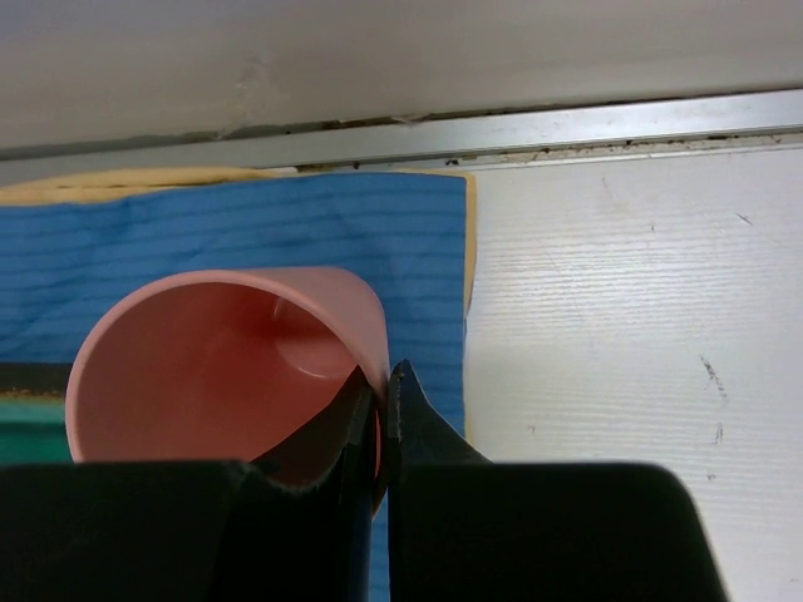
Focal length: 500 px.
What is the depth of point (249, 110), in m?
0.288
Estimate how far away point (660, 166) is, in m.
0.270
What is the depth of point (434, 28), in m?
0.218
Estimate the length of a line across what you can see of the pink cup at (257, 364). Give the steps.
Real span ≈ 7.8 cm
Opposite edges: (71, 370), (388, 360)
Span in pixels = √((388 − 71)² + (370 − 360)²) = 317 px
